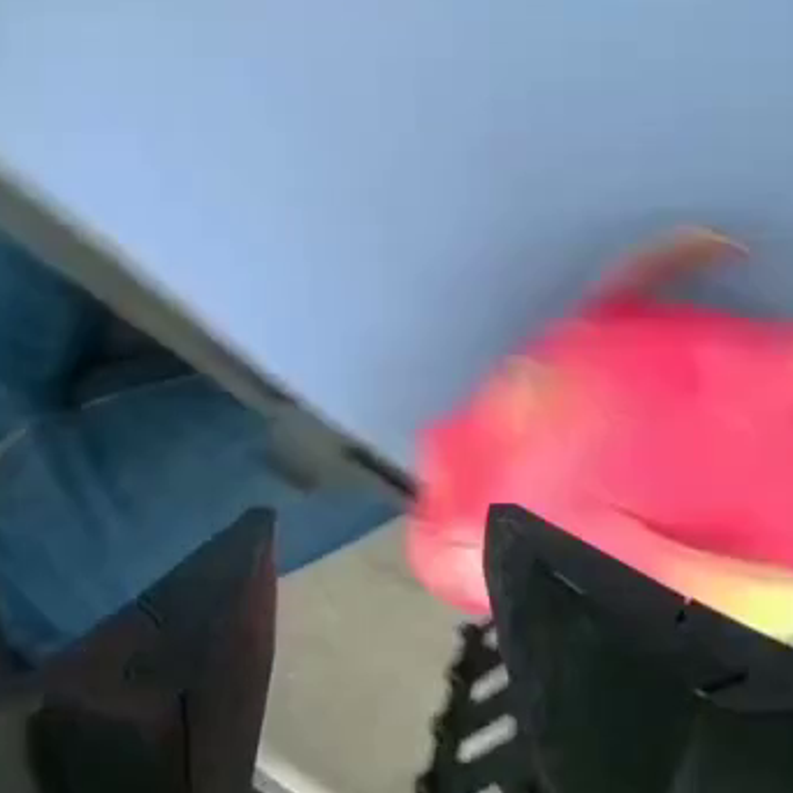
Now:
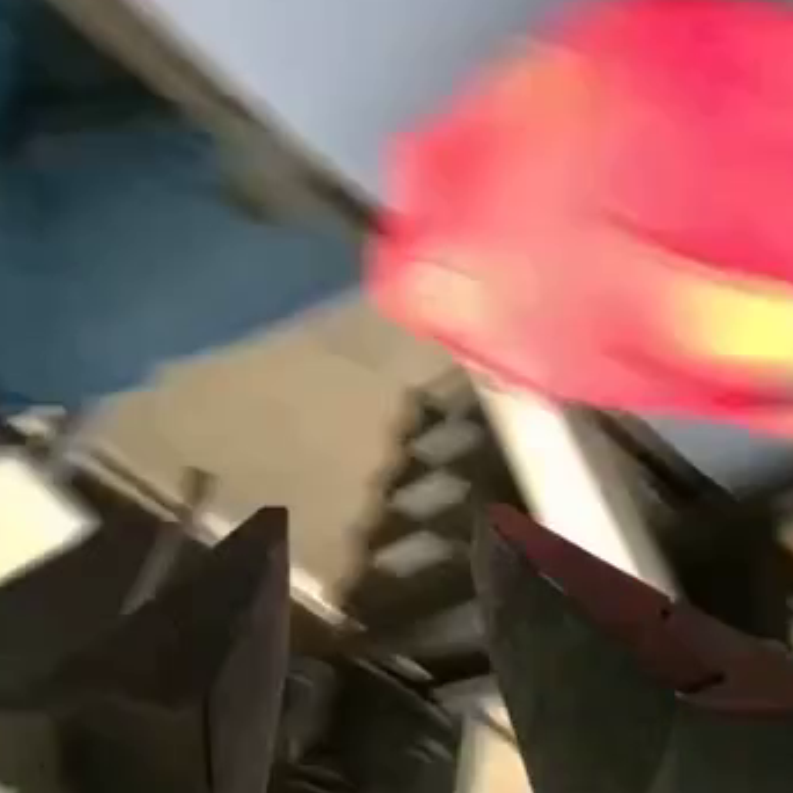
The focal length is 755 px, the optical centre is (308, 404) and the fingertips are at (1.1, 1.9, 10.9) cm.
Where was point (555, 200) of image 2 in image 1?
[557, 489]
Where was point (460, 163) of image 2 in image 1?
[475, 459]
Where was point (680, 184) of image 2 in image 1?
[659, 473]
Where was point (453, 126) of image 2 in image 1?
[463, 426]
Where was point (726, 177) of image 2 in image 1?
[696, 466]
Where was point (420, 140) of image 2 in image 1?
[437, 436]
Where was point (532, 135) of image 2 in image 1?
[528, 434]
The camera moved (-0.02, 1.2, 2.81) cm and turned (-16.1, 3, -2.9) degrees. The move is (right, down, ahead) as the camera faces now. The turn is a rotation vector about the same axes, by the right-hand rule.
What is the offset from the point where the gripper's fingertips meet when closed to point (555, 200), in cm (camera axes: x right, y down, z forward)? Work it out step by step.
Same point in image 1: (557, 489)
Lens distortion: small
Without the rotation = (557, 489) rotated by (16.1, -3, 2.9) degrees = (516, 287)
Disparity in y = 287 - 200 = 87 px
Pixels from centre = 287 - 404 = -117 px
Depth = (focal length × move down - pixels from centre × move ahead) / disparity = (755 × 1.2 - (-117) × 2.81) / 87 = (906 - (-328.77)) / 87 = 1234.77 / 87 = 14.2 cm
Right of the camera = (x - centre x) × depth / focal length = (555 - 308) × 14.2 / 755 = 4.6 cm
Down from the camera = (y - centre y) × depth / focal length = (200 - 404) × 14.2 / 755 = -3.8 cm
From the fingertips = (right, down, depth) - fingertips = (4.6, -3.8, 14.2) - (1.1, 1.9, 10.9) = (3.5, -5.7, 3.3) cm
Between the fingers? no
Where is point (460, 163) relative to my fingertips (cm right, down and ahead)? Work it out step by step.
Same point in image 1: (475, 459)
Lens distortion: small
Without the rotation = (475, 459) rotated by (16.1, -3, 2.9) degrees = (439, 253)
Disparity in y = 253 - 163 = 90 px
Pixels from centre = 253 - 404 = -151 px
Depth = (focal length × move down - pixels from centre × move ahead) / disparity = (755 × 1.2 - (-151) × 2.81) / 90 = (906 - (-424.31)) / 90 = 1330.31 / 90 = 14.8 cm
Right of the camera = (x - centre x) × depth / focal length = (460 - 308) × 14.8 / 755 = 3.0 cm
Down from the camera = (y - centre y) × depth / focal length = (163 - 404) × 14.8 / 755 = -4.7 cm
From the fingertips = (right, down, depth) - fingertips = (3.0, -4.7, 14.8) - (1.1, 1.9, 10.9) = (1.9, -6.6, 3.9) cm
Between the fingers? no
